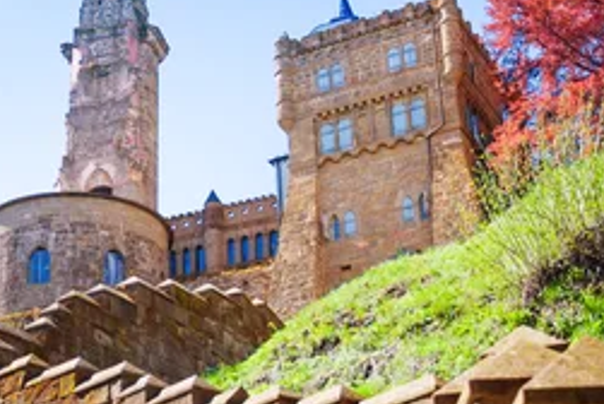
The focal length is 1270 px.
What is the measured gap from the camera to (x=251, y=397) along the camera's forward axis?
10.2 m

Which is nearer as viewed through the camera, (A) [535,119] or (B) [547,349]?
(B) [547,349]

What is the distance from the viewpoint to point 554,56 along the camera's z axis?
34.8m

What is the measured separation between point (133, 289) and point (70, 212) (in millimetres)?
23849

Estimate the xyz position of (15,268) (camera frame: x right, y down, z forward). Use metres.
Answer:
(-8.98, 2.07, 39.28)

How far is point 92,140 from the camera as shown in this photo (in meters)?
60.5

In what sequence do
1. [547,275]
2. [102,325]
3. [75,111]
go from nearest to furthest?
[547,275], [102,325], [75,111]

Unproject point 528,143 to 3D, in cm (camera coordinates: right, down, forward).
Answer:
(472, -123, 2722)

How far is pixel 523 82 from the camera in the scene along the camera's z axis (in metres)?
38.5

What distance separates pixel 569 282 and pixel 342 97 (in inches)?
1350

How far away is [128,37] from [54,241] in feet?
85.1

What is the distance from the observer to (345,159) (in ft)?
149

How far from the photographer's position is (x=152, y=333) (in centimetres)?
1624

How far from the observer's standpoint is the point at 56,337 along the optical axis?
14.6m

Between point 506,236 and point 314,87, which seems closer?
point 506,236

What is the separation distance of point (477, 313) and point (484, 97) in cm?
3507

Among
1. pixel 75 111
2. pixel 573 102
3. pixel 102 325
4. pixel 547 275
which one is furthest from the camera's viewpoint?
pixel 75 111

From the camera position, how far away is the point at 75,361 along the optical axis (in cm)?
1252

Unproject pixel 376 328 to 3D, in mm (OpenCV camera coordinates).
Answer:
(852, 1456, 14736)

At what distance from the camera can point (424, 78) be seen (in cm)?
4510

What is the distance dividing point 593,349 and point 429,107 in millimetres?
40549

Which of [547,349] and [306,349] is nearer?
[547,349]

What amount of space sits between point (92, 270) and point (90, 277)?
33 centimetres
